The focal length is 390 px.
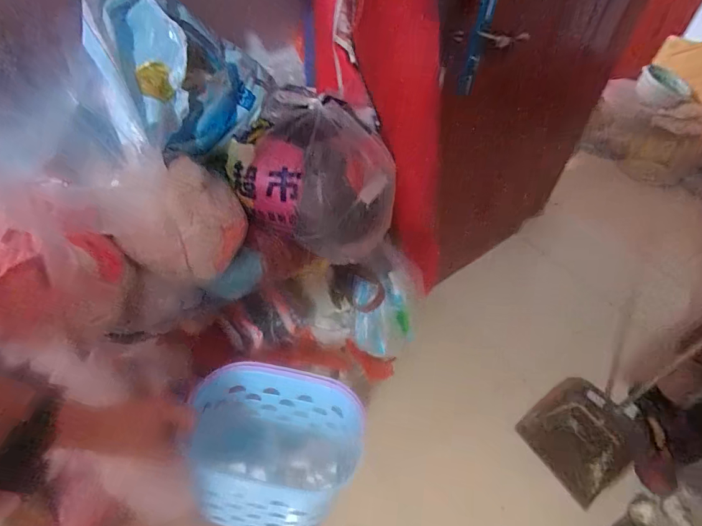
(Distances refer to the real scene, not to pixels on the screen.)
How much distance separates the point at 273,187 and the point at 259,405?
351 mm

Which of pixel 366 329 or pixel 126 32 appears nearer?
pixel 126 32

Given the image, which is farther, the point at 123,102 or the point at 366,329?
the point at 366,329

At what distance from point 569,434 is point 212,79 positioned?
1350mm

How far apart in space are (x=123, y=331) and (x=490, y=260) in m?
1.476

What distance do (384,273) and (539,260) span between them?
105.9cm

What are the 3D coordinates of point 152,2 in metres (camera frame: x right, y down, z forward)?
(-0.241, -0.316, 0.473)

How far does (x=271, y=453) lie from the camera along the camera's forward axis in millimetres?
622

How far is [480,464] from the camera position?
4.203 feet

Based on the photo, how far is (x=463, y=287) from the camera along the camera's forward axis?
5.522 ft

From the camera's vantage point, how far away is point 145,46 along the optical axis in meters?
0.482

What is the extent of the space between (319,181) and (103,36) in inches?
12.08

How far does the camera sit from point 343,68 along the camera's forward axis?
71.4cm

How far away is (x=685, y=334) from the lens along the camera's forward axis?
1309mm

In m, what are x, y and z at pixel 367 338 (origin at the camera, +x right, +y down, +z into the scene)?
(0.038, 0.174, 0.897)

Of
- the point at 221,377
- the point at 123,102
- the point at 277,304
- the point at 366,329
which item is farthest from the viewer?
the point at 366,329

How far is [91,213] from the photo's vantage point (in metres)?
0.468

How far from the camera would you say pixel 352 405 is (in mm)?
609

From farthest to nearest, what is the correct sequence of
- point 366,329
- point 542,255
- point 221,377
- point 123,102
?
point 542,255 > point 366,329 > point 221,377 > point 123,102

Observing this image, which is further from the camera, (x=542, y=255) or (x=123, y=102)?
(x=542, y=255)

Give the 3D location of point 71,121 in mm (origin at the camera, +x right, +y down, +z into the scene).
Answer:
(-327, -166, 456)

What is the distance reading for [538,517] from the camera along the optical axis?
1.107 m

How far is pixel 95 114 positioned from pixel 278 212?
25.7cm
